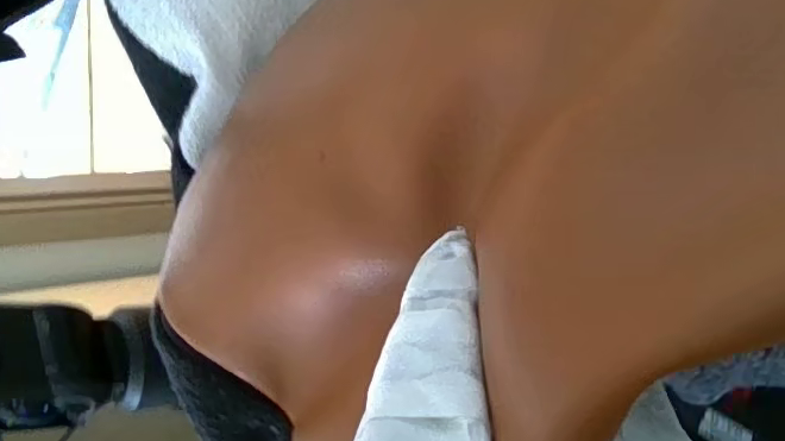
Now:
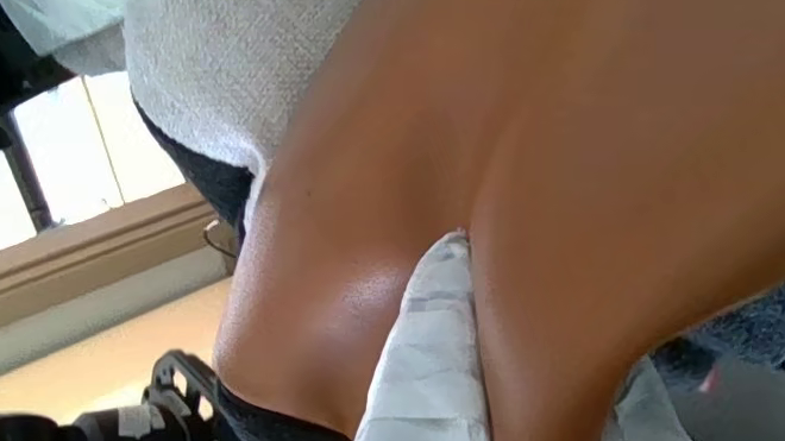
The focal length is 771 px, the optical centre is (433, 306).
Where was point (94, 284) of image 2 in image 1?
[71, 235]
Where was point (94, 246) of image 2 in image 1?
[83, 197]
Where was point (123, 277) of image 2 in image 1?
[101, 236]
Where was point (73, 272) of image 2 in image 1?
[55, 216]
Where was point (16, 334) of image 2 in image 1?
out of view
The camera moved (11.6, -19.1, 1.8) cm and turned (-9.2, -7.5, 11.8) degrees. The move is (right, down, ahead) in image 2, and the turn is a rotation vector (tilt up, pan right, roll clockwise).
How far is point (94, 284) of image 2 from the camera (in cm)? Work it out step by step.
Match in image 1: (71, 235)
Lens distortion: small
Without the rotation = (71, 235) rotated by (9.2, 7.5, -11.8) degrees = (162, 179)
Disparity in y = 179 - 284 = -105 px
Pixels from centre = 179 - 306 = -127 px
Depth = (focal length * move down - pixels from centre * move ahead) / disparity = (771 * (-19.1) - (-127) * 1.8) / (-105) = (-14726.1 - (-228.6)) / (-105) = -14497.5 / (-105) = 138.1 cm
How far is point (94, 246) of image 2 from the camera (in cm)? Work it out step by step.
Match in image 1: (83, 197)
Lens distortion: small
Without the rotation = (83, 197) rotated by (9.2, 7.5, -11.8) degrees = (163, 140)
Disparity in y = 140 - 246 = -106 px
Pixels from centre = 140 - 306 = -166 px
Depth = (focal length * move down - pixels from centre * move ahead) / disparity = (771 * (-19.1) - (-166) * 1.8) / (-106) = (-14726.1 - (-298.8)) / (-106) = -14427.3 / (-106) = 136.1 cm
